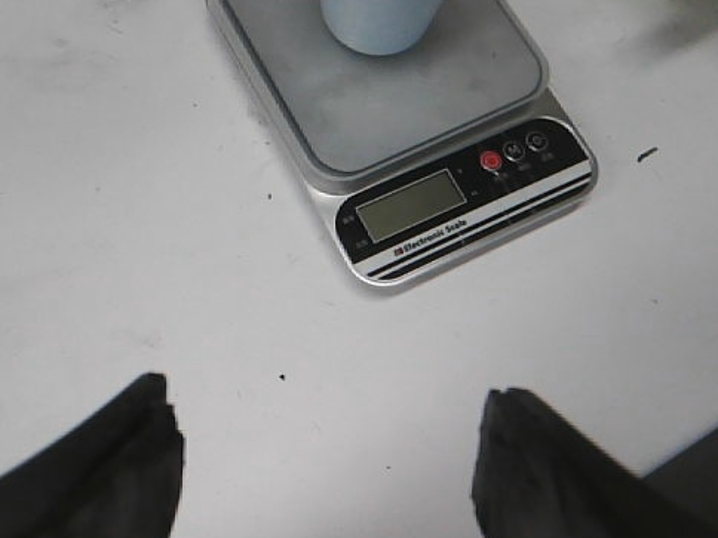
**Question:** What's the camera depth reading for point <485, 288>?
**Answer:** 375 millimeters

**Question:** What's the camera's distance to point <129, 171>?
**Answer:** 377 millimeters

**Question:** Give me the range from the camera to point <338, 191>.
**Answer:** 360 millimeters

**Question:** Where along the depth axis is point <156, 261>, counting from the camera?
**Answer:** 362 millimeters

